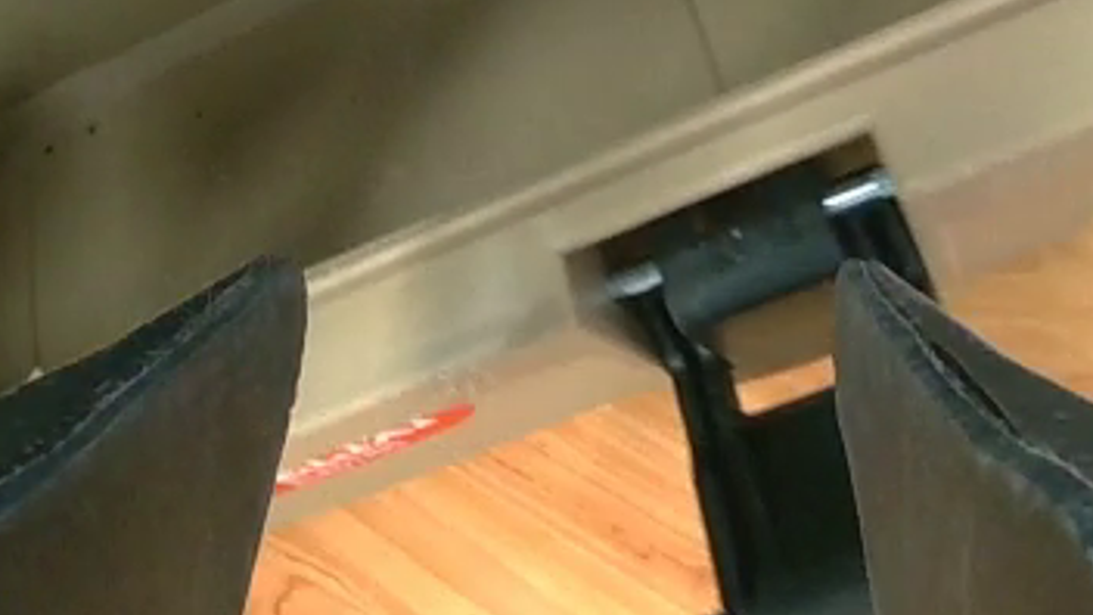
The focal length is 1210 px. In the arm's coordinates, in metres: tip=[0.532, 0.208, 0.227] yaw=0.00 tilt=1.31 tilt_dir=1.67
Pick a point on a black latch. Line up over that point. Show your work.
Black latch: pixel (771, 476)
Going straight down, the gripper lands at: (699, 397)
Gap right in the image ≈ 0.012 m
Gap up in the image ≈ -0.014 m
Image right, in the arm's axes = (cos(yaw), sin(yaw)) = (cos(0.00), sin(0.00)) = (1.000, 0.000)
Image up, in the arm's axes = (-sin(yaw), cos(yaw)) = (0.000, 1.000)
Move = gap right × image right + gap up × image up = 0.012 × (1.000, 0.000) + (-0.014) × (0.000, 1.000) = (0.012, -0.014) m
Target = tip + move = (0.532, 0.208) + (0.012, -0.014) = (0.544, 0.194) m
Length of the move = √(0.012² + (-0.014)²) = 0.018 m
Lined up already (within 0.02 m)? 0.018 < 0.02, so yes
